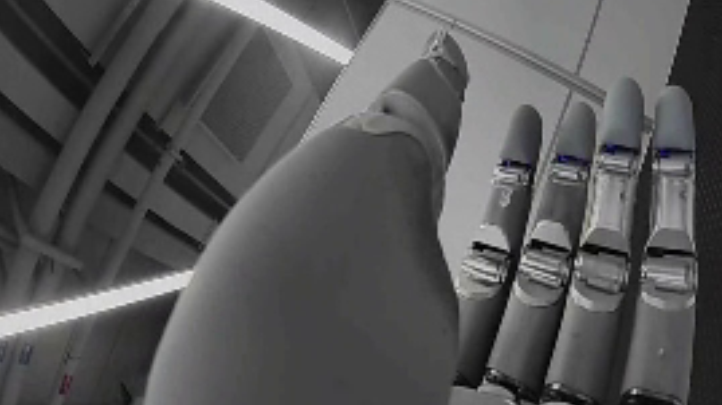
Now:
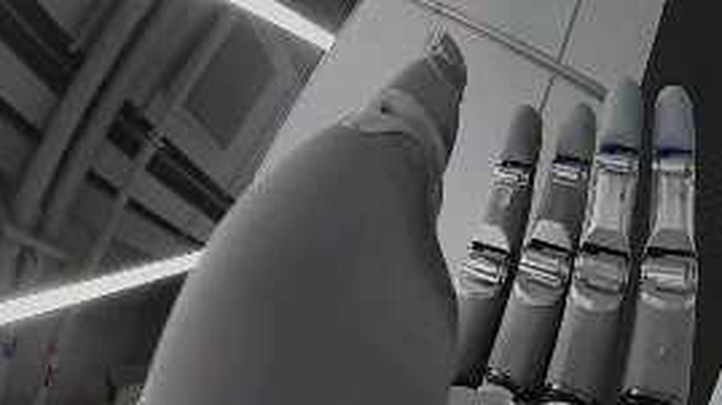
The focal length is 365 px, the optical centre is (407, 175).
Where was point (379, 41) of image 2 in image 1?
[397, 57]
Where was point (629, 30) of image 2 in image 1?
[646, 43]
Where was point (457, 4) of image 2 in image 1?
[474, 19]
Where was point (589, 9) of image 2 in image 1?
[606, 22]
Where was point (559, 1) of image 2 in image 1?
[576, 15]
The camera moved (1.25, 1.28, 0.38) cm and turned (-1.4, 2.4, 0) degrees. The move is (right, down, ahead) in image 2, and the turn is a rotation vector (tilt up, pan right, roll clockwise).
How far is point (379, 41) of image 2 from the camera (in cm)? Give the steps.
In image 1: (397, 57)
Lens distortion: too large to triangulate
Depth ≈ 141.0 cm
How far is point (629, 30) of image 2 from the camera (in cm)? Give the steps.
In image 1: (646, 43)
Lens distortion: too large to triangulate
Depth ≈ 126.3 cm
